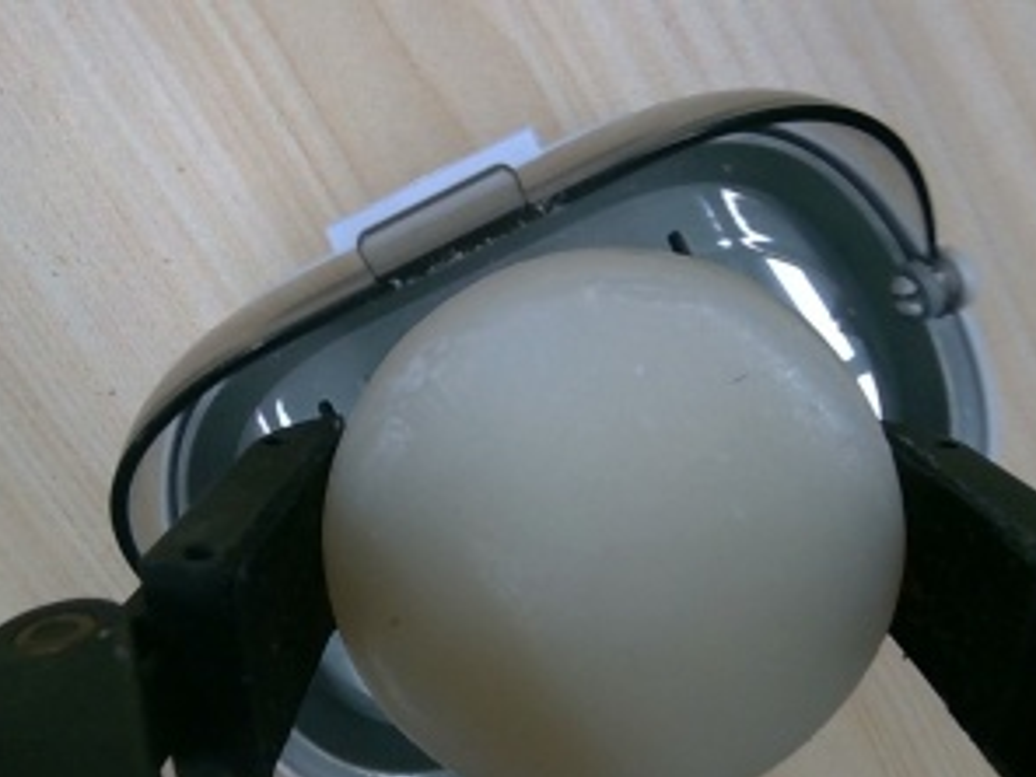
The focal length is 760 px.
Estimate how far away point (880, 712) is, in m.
0.179
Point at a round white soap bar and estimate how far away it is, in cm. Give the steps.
Position in the image: (614, 502)
Endpoints: (327, 533), (901, 533)
Span in pixels = 901 - 327 = 574 px
Real span ~ 6.2 cm
Depth = focal length * real span / span in pixels = 760 * 6.2 / 574 = 8.2 cm
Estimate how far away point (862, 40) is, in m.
0.149
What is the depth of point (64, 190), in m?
0.147
